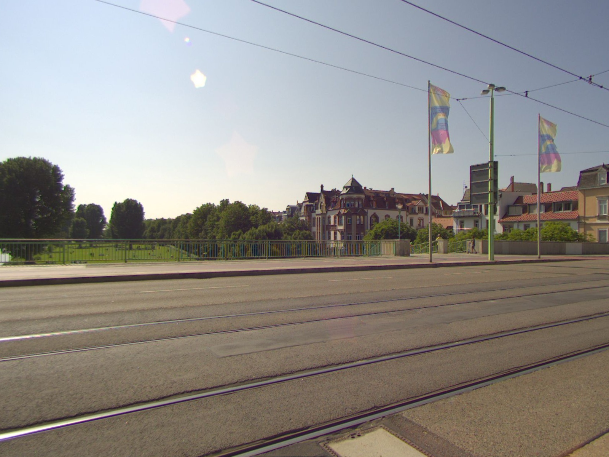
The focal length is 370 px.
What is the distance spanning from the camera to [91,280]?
39.0ft

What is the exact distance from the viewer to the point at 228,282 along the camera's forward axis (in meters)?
11.4

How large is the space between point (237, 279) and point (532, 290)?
8.55 metres

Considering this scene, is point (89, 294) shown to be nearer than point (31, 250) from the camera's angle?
Yes

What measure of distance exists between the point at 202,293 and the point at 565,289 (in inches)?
364

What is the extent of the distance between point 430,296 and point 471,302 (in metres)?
0.98

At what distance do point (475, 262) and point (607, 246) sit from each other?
28.1 metres

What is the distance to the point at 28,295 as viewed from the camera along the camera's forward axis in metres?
8.65

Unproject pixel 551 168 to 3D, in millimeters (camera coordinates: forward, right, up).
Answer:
(26616, 17454, 4049)

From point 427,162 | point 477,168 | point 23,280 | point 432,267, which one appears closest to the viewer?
point 23,280

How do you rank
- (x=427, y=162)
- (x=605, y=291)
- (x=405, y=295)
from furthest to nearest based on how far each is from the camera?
(x=427, y=162), (x=605, y=291), (x=405, y=295)

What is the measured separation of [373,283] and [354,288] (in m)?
1.96

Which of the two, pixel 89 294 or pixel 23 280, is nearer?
pixel 89 294

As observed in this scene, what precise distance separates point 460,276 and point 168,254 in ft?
43.8

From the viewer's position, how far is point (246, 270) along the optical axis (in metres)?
15.0

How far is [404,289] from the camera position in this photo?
938 cm

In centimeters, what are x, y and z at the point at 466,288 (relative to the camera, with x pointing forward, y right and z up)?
(997, 430, -153)

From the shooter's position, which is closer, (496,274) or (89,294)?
(89,294)

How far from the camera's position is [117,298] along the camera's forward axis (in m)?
8.43

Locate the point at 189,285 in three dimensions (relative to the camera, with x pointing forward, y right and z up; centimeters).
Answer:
(1052, -325, -155)

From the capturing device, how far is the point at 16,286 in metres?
10.4

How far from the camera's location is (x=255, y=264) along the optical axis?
52.6 feet

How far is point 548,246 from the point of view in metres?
34.6
